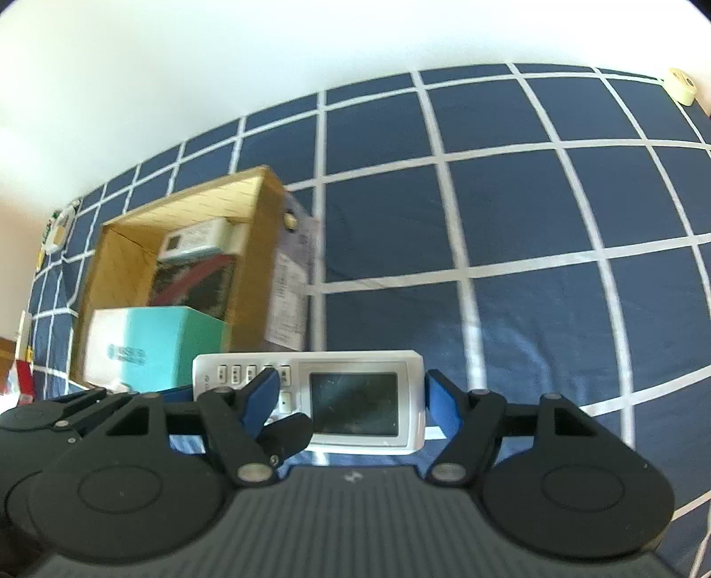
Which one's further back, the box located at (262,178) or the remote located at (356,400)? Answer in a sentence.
Measured from the camera, the farther of the box located at (262,178) and the remote located at (356,400) is the box.
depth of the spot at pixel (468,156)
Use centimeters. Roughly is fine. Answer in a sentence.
The camera sees the spot at pixel (468,156) at a depth of 36 cm.
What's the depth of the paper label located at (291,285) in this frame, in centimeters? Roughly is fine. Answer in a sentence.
From the lens, the paper label located at (291,285) is about 34 cm away.
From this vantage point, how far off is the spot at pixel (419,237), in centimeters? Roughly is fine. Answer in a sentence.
Seen from the camera, the spot at pixel (419,237) lies at a depth of 35 cm.
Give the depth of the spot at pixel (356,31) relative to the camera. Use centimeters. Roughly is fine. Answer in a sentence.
From the viewpoint of this photo, the spot at pixel (356,31) is 37 cm away.
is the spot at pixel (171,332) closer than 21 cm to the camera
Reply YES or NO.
NO
